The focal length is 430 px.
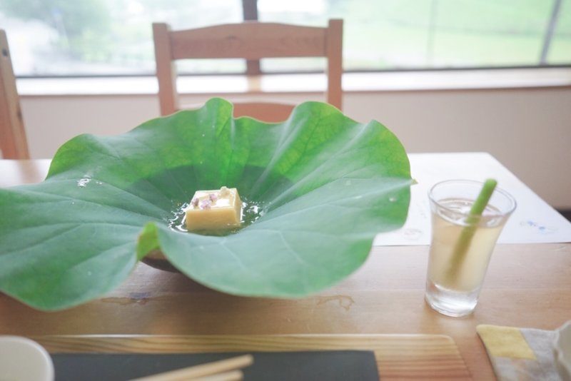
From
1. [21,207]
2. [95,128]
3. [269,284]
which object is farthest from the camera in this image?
[95,128]

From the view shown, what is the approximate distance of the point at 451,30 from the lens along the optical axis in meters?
2.12

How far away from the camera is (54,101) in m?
1.97

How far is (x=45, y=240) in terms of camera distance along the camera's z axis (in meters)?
0.49

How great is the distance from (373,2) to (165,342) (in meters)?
1.98

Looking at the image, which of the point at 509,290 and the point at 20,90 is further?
the point at 20,90

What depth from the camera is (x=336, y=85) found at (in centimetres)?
121

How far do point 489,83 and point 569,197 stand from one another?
73cm

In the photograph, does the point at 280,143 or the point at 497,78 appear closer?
the point at 280,143

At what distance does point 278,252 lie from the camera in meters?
0.44

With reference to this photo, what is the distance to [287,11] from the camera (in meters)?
2.06

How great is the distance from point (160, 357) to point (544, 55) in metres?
2.41

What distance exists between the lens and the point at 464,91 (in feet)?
6.36

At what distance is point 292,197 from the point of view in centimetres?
63

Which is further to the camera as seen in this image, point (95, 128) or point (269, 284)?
point (95, 128)

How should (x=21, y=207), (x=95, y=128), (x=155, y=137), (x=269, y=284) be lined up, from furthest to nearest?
(x=95, y=128) > (x=155, y=137) > (x=21, y=207) > (x=269, y=284)

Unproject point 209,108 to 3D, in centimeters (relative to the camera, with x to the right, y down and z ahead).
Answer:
(-13, -14, 75)

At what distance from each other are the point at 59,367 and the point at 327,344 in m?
0.30

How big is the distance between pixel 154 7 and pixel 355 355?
2.05 metres

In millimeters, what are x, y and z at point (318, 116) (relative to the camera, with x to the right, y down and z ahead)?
(53, -118, 689)

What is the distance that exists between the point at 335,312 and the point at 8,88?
3.63 feet

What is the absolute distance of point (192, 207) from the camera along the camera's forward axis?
23.9 inches

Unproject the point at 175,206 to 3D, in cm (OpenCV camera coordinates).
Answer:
(-17, 3, 68)
